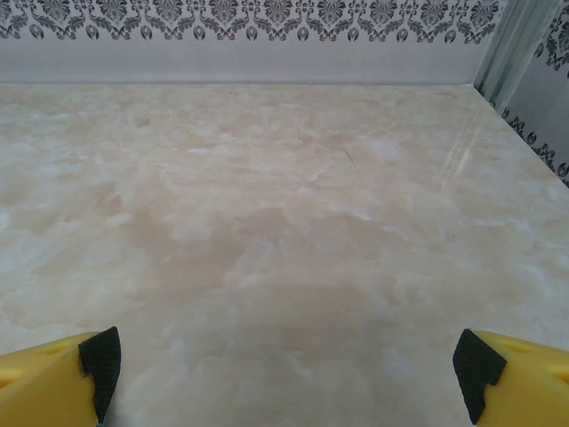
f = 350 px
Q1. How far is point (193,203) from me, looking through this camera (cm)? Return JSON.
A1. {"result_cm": 26.2}

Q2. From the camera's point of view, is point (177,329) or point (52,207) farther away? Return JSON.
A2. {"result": "point (52,207)"}

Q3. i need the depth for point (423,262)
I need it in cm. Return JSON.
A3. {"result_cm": 23.0}

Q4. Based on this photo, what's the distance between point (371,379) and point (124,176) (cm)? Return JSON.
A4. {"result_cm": 23.2}

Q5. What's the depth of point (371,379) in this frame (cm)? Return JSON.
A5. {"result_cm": 17.7}

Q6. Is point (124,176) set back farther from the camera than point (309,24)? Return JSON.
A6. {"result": false}

